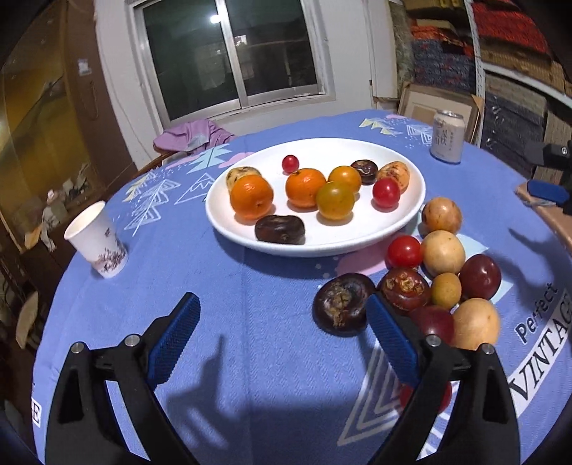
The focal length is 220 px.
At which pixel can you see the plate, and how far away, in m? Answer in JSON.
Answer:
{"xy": [411, 211], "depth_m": 0.162}

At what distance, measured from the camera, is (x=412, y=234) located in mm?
192

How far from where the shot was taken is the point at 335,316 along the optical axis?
13.3cm

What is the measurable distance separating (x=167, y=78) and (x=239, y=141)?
114.3 cm

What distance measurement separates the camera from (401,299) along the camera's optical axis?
0.128m

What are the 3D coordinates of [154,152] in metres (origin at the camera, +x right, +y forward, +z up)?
(-0.817, 1.163, 0.533)

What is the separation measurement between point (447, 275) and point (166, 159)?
1233 mm

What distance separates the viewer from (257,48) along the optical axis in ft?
3.332

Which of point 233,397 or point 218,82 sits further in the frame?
point 218,82

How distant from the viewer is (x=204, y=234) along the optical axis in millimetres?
254

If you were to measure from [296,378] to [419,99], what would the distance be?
1586 mm

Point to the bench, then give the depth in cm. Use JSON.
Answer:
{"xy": [250, 304], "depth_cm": 16.9}

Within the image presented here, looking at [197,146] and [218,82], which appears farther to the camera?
[218,82]

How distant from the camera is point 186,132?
0.933 m

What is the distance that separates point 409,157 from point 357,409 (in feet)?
1.243

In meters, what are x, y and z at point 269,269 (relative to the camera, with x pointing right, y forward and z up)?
(-0.012, 0.195, -0.030)

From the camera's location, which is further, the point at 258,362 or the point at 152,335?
the point at 258,362

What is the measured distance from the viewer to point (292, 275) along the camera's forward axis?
7.25 inches
